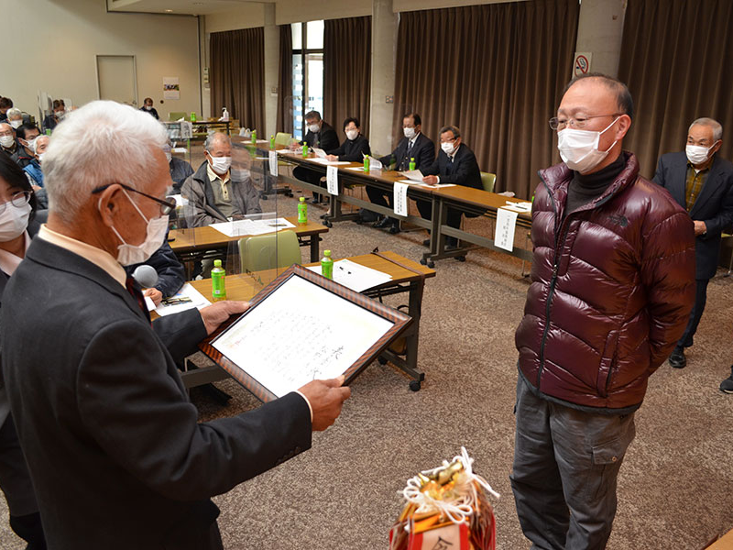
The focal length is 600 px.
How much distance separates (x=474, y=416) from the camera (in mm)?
3237

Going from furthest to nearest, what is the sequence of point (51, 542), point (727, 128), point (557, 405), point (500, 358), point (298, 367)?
1. point (727, 128)
2. point (500, 358)
3. point (557, 405)
4. point (298, 367)
5. point (51, 542)

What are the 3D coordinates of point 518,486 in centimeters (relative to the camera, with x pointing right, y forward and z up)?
(51, 199, -70)

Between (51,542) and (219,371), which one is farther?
(219,371)

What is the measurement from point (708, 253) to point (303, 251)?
3.83m

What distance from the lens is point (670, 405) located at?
3.40 metres

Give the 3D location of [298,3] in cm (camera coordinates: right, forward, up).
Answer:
(-135, 1179, 537)

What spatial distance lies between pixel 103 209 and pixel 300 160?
7322 millimetres

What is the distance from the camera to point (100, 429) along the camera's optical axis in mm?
872

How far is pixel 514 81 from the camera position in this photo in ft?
25.8

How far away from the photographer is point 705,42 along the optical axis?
5.94 meters

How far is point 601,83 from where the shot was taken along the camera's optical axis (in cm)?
165

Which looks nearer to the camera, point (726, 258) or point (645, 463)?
point (645, 463)

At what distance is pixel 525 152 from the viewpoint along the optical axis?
784cm

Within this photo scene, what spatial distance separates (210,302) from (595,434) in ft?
6.19

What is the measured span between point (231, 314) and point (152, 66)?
16.0m

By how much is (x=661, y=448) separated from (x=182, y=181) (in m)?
4.09

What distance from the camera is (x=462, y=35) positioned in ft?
27.6

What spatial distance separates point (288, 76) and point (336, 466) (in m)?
11.2

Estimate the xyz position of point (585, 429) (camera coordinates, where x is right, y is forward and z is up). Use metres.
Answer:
(0.63, 1.73, -0.45)

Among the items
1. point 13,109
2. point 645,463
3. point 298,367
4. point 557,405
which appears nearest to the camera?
point 298,367

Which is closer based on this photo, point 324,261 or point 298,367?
point 298,367

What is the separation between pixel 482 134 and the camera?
8.35 m
